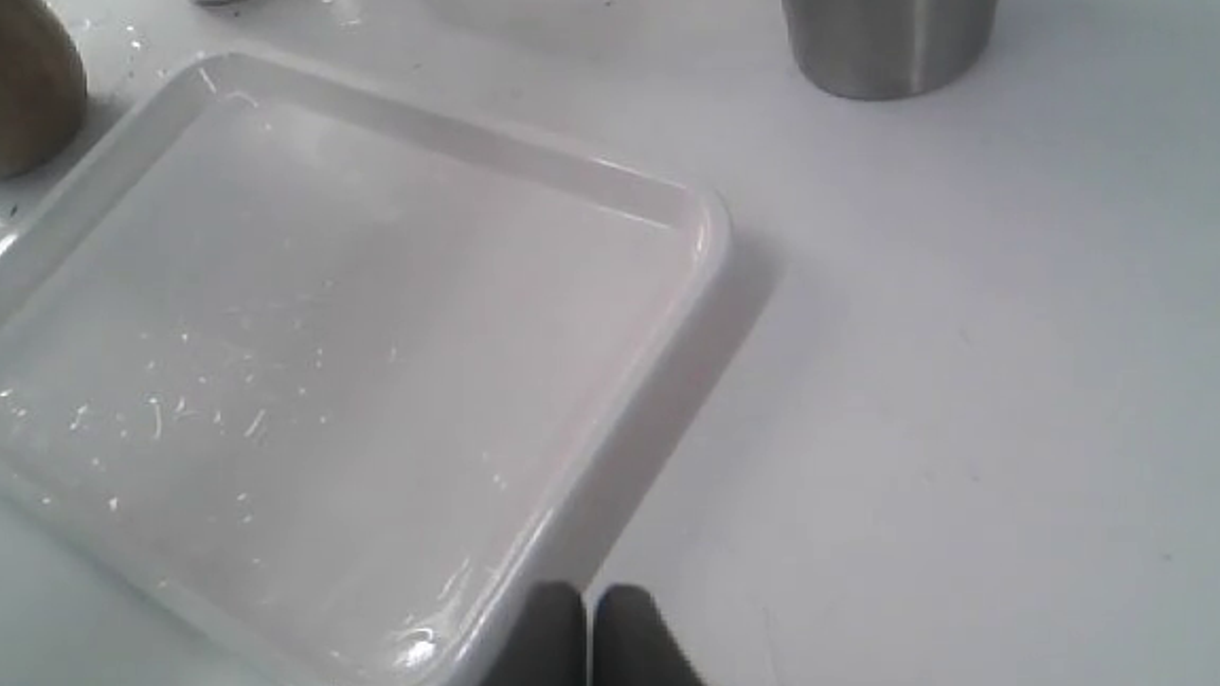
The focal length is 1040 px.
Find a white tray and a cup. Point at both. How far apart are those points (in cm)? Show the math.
White tray: at (310, 356), depth ≈ 32.6 cm
Cup: at (888, 24), depth ≈ 29.8 cm
Gap in the image plane ≈ 19.5 cm
Depth gap = 32.6 - 29.8 = 2.8 cm
Total distance = √(gap in the image plane² + depth gap²) = √(19.5² + 2.8²) = 19.7 cm
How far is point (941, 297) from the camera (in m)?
0.281
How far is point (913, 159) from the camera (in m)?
0.309
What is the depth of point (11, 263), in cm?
37.3
